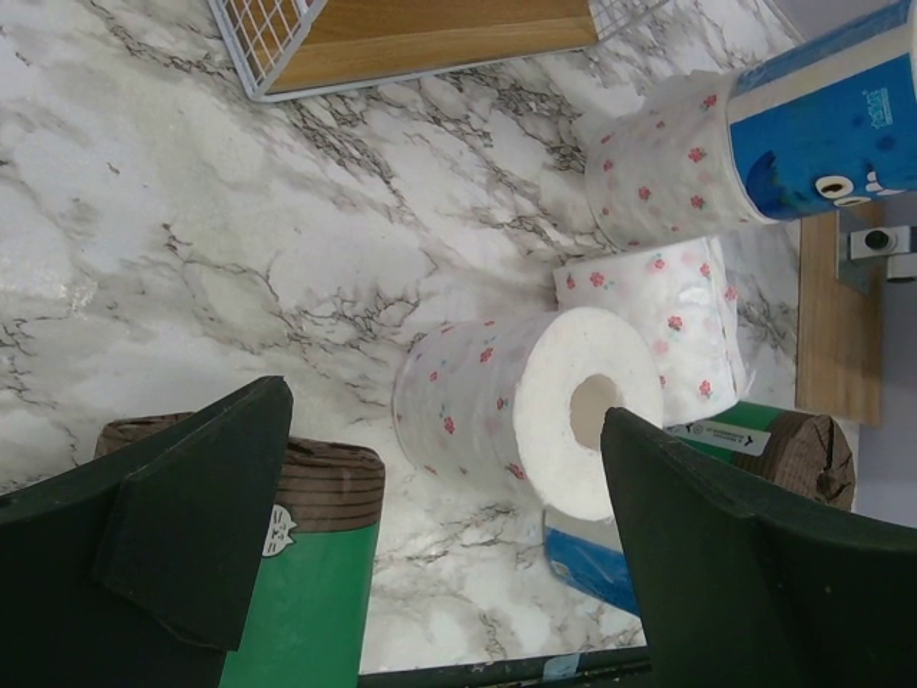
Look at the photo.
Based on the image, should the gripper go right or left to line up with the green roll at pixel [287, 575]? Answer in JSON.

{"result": "left"}

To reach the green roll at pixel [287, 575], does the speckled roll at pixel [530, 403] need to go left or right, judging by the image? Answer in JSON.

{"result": "left"}

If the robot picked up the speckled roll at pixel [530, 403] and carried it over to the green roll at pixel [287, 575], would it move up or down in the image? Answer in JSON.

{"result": "down"}

